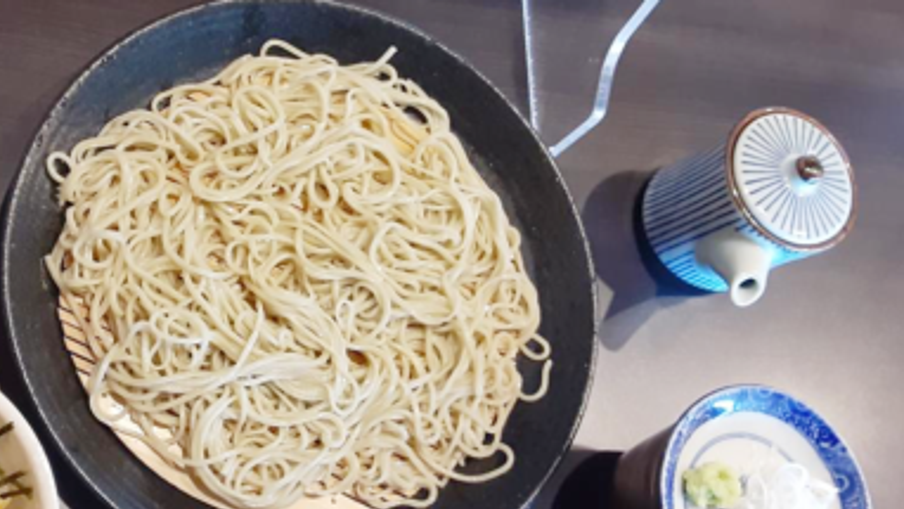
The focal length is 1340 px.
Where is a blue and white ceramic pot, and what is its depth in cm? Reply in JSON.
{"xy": [751, 204], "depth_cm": 57.3}
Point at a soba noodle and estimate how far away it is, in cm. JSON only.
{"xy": [299, 282], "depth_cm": 57.6}
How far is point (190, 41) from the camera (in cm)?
57.3
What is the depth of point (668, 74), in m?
0.680
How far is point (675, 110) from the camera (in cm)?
67.5
